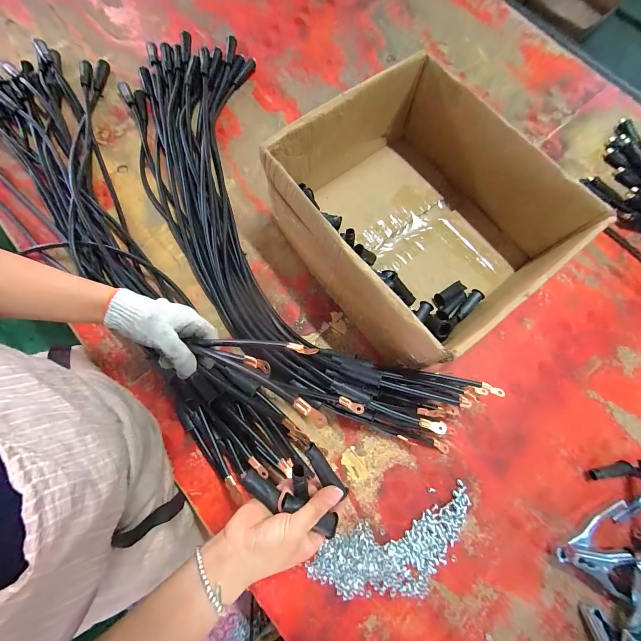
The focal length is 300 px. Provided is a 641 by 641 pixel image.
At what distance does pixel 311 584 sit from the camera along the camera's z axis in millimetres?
445

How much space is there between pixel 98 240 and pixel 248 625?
89.1 cm

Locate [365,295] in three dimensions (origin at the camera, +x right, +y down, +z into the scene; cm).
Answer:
(6.3, -3.5, 42.5)

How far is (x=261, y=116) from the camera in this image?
0.652 m

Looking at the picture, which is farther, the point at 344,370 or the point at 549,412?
the point at 549,412

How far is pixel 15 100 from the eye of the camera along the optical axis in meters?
0.618

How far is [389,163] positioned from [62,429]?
669mm

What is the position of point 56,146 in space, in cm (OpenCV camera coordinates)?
(-53.5, -35.2, 60.6)

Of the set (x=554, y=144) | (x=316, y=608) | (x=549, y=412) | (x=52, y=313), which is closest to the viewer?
(x=52, y=313)

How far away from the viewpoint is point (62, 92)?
2.080 ft

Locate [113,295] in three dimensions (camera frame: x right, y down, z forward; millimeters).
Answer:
(-254, -31, 368)

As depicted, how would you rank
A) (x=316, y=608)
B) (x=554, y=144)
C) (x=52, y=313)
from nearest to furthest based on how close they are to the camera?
(x=52, y=313) → (x=316, y=608) → (x=554, y=144)

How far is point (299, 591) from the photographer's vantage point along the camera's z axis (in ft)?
1.457

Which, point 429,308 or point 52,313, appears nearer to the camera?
point 52,313

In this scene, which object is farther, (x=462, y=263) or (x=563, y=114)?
(x=563, y=114)

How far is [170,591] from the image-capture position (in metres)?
0.262

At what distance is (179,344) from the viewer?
1.233 feet

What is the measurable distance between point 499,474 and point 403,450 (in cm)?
15.8

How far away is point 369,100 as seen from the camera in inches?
19.78

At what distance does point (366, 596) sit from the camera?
437 mm

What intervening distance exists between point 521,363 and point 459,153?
1.370ft

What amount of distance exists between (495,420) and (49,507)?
57.2cm

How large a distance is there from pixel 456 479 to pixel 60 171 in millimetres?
913
